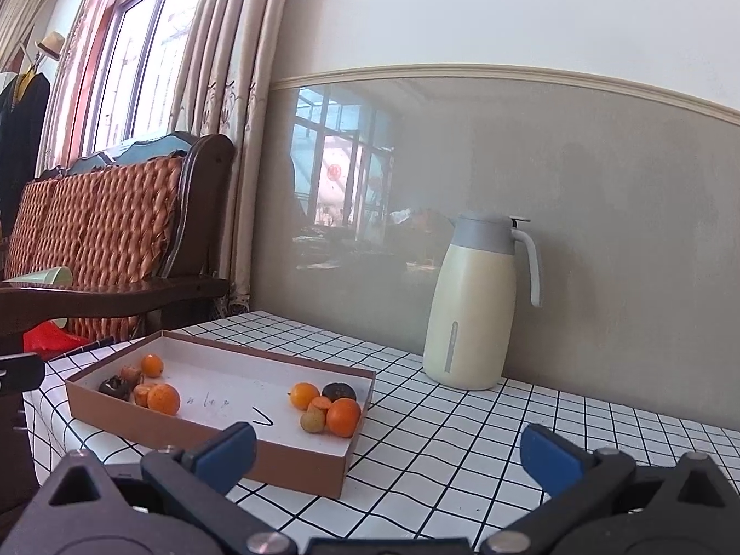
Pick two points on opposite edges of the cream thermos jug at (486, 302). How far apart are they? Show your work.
True size ≈ 27.0 cm
Edges: (467, 389), (506, 216)
Apparent size = √((506 - 467)² + (389 - 216)²) = 177 px
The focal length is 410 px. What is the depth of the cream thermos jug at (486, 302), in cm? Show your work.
Distance from the camera = focal length × true size / apparent size = 410 × 27.0 / 177 = 62.5 cm
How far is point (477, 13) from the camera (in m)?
0.633
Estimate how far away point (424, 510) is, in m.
0.342
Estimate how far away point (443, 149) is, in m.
0.713
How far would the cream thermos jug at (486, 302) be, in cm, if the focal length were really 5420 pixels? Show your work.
Distance from the camera = focal length × true size / apparent size = 5420 × 27.0 / 177 = 826.8 cm
